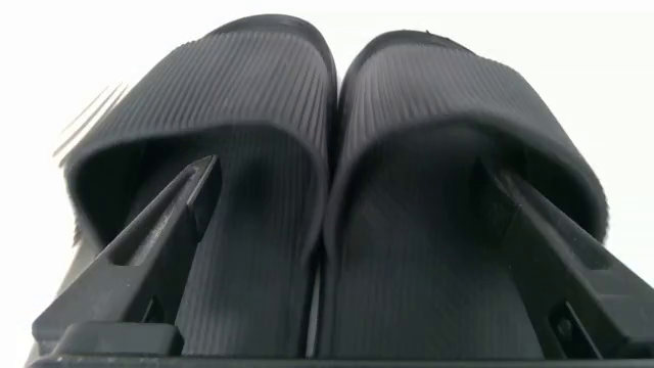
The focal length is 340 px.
The spot at pixel column 83, row 118 has a depth from the camera of 22.8 cm.
The estimated depth of the spot at pixel column 73, row 124 from the camera is 22.9 cm.
Seen from the camera, the spot at pixel column 57, row 203 lies at a depth of 19.5 cm.
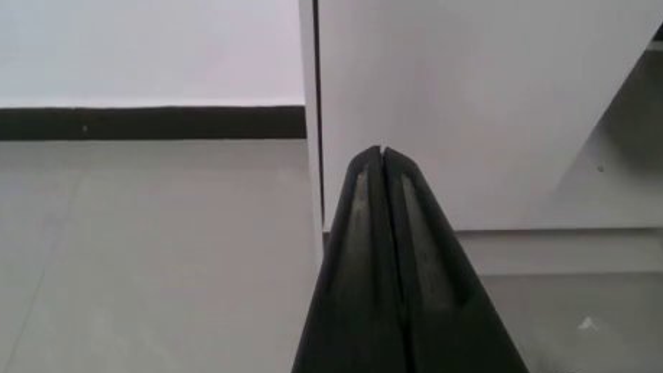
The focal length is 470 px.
The spot at pixel column 135, row 356 has a depth from the camera of 53.0 cm.
The estimated depth of the spot at pixel column 100, row 223 from the camera is 62.4 cm.
Seen from the camera, the spot at pixel column 210, row 188 lies at a depth of 65.4 cm.
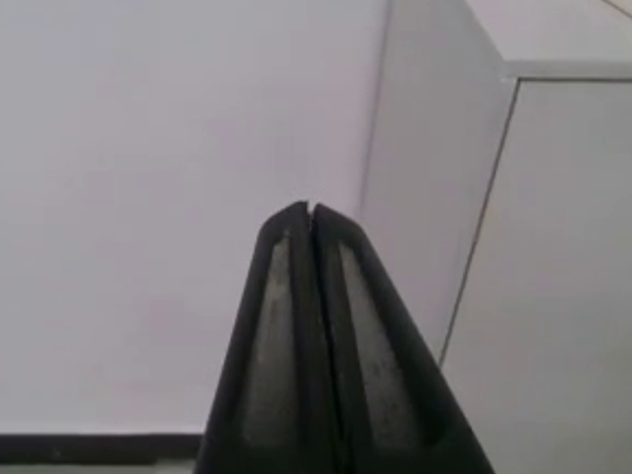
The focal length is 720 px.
The spot at pixel column 34, row 69 has a depth from the camera of 57.1 cm.
The estimated depth of the spot at pixel column 569, row 1 from the camera is 38.0 cm.
Seen from the camera, the spot at pixel column 431, row 242 lies at a depth of 44.7 cm.
